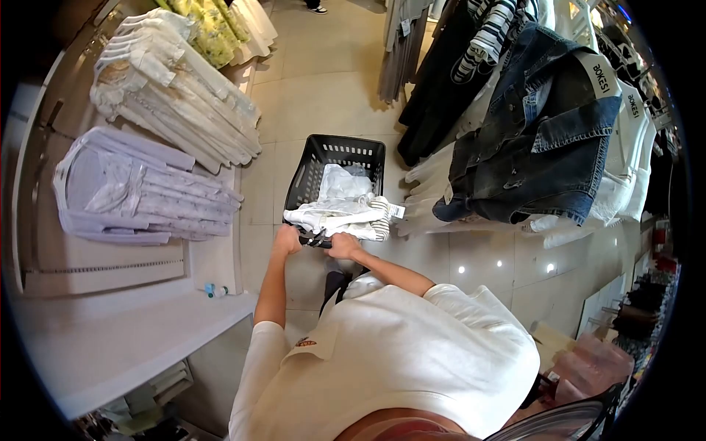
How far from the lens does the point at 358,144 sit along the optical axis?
3.492ft

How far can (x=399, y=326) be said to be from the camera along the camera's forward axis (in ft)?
0.93

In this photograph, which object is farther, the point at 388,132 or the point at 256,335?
the point at 388,132

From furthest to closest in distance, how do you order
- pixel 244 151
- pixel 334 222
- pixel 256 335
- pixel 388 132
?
pixel 388 132
pixel 244 151
pixel 334 222
pixel 256 335

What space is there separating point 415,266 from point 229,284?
1.26 meters

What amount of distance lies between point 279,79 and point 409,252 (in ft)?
5.44

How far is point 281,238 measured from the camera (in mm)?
618

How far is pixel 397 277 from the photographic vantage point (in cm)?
45.6

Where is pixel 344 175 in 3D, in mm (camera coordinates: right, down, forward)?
(17, -183, 1294)

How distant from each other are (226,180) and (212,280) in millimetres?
722

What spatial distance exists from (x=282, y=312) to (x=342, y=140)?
0.86 m

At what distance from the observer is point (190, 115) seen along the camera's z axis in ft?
2.64

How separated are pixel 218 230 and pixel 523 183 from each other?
151.7cm

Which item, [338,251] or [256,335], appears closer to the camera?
[256,335]

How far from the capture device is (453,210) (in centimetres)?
55.7

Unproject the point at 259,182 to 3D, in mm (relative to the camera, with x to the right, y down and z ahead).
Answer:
(-583, -180, 1528)

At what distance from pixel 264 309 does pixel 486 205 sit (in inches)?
19.64

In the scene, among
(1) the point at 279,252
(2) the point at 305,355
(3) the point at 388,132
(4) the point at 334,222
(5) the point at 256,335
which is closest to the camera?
(2) the point at 305,355

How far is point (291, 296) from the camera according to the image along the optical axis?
139.3cm

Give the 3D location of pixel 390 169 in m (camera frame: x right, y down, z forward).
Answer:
(0.332, -0.258, 1.503)

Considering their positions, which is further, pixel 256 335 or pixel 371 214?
pixel 371 214

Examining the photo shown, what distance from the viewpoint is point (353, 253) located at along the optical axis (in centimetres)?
56.7

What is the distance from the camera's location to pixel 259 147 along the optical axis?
1.41 m
